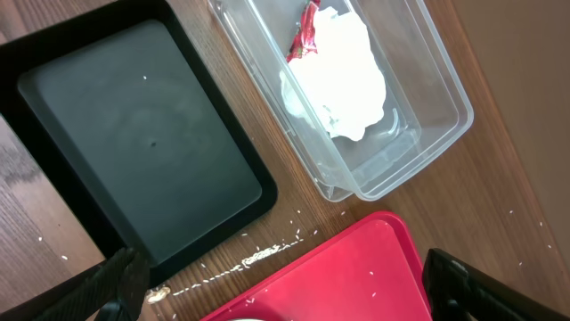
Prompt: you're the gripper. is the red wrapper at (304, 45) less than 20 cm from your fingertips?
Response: No

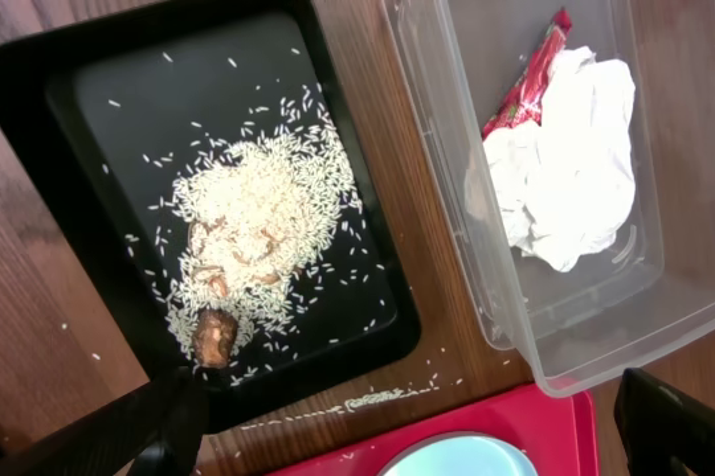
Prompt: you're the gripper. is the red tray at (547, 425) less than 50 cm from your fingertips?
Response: Yes

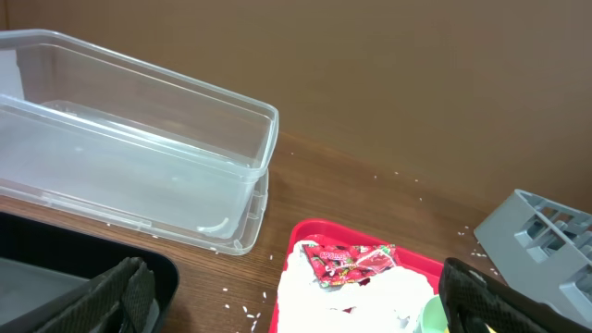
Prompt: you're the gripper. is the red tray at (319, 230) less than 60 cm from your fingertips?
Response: Yes

